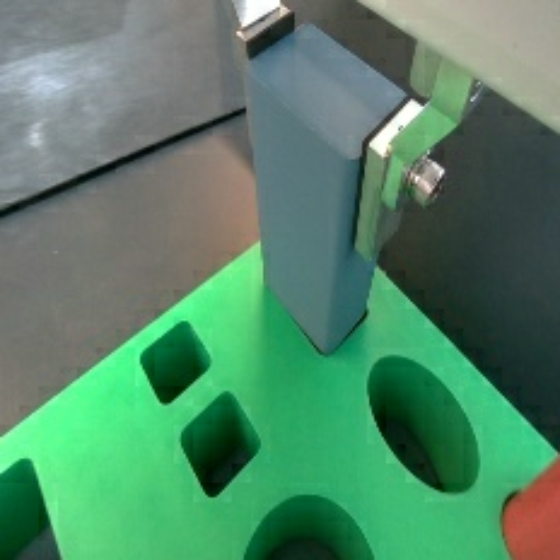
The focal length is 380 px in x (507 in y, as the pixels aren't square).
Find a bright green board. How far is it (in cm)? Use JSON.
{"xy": [109, 457], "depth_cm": 15.7}
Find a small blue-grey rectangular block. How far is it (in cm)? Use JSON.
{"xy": [312, 105], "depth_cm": 11.8}
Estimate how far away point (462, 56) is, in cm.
7.3
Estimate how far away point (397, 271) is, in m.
0.273
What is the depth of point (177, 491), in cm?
15.2
